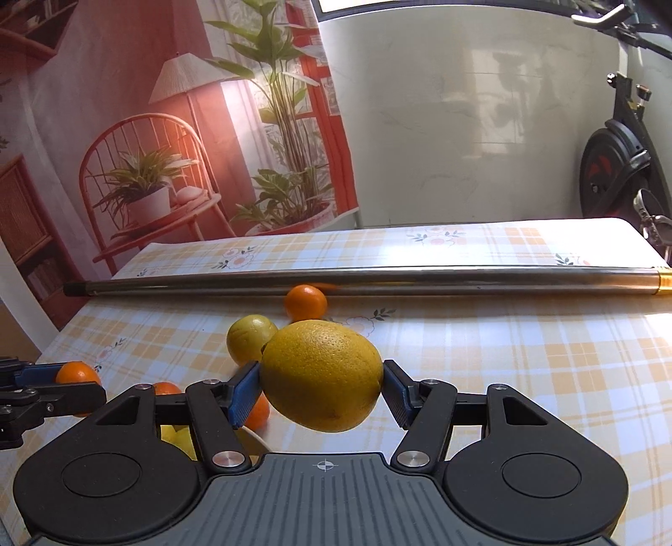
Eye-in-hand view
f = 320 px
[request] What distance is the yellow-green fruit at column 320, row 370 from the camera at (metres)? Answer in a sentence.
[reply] The yellow-green fruit at column 320, row 370 is at a depth of 0.117 metres.
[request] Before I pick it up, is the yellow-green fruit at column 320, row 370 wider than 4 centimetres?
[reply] Yes.
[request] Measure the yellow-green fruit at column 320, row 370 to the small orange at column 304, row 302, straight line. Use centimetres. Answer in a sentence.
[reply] From the yellow-green fruit at column 320, row 370 to the small orange at column 304, row 302 it is 16.5 centimetres.
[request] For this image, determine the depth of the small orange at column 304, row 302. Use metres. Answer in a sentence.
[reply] Measured from the camera, the small orange at column 304, row 302 is 0.280 metres away.
